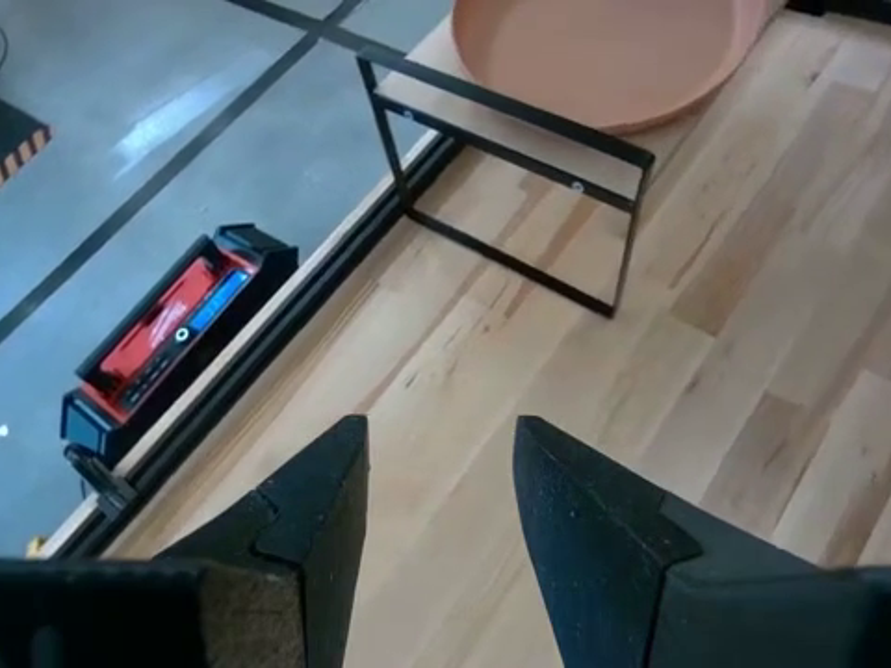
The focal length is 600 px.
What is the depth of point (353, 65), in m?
2.01
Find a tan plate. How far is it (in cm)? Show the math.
Location: (609, 62)
Opposite edges: (466, 66), (736, 66)
Size in the image = 736 − 466 = 270 px
True size ≈ 16.3 cm
Distance = focal length × true size / size in the image = 600 × 16.3 / 270 = 36.2 cm
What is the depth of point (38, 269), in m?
1.85
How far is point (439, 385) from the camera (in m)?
0.47
